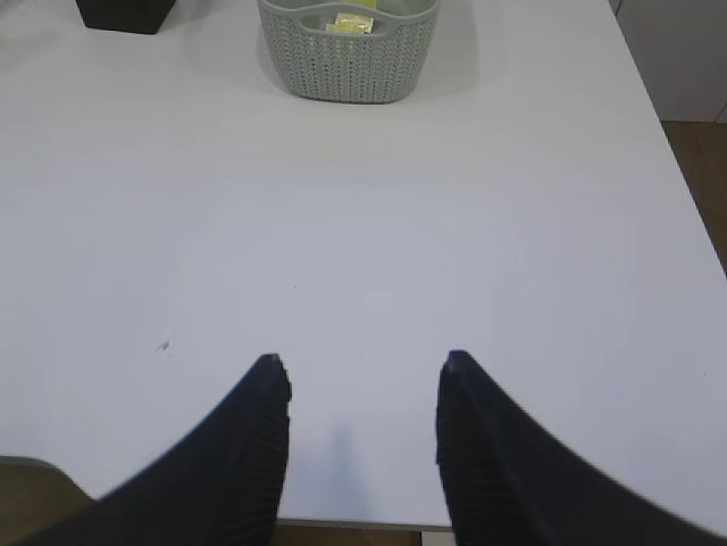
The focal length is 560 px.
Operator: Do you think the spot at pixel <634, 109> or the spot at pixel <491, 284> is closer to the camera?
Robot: the spot at pixel <491, 284>
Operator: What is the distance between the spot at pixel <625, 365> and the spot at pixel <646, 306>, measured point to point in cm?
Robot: 5.2 centimeters
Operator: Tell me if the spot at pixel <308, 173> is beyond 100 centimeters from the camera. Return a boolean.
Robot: false
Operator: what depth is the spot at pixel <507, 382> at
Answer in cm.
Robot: 35.1 centimeters
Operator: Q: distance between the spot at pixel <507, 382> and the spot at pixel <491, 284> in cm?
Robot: 7.3 centimeters
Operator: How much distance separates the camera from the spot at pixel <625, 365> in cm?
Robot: 36.0 centimeters
